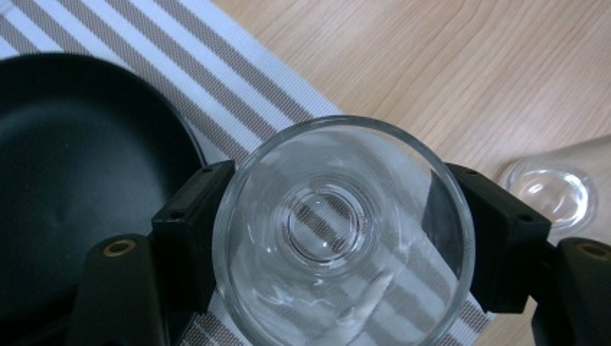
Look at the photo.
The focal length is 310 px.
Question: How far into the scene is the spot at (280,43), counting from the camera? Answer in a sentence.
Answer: The z-distance from the camera to the spot at (280,43) is 212 millimetres.

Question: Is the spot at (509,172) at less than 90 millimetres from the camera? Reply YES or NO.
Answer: NO

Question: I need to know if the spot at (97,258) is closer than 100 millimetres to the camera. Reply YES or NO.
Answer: YES

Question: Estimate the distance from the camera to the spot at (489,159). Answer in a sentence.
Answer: The spot at (489,159) is at a depth of 198 millimetres.

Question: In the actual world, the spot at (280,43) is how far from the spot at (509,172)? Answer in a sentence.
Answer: As the crow flies, the spot at (280,43) to the spot at (509,172) is 170 millimetres.

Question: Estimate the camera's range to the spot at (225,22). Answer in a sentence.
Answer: The z-distance from the camera to the spot at (225,22) is 214 millimetres.

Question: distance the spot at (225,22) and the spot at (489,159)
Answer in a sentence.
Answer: Taking depth into account, the spot at (225,22) and the spot at (489,159) are 197 millimetres apart.

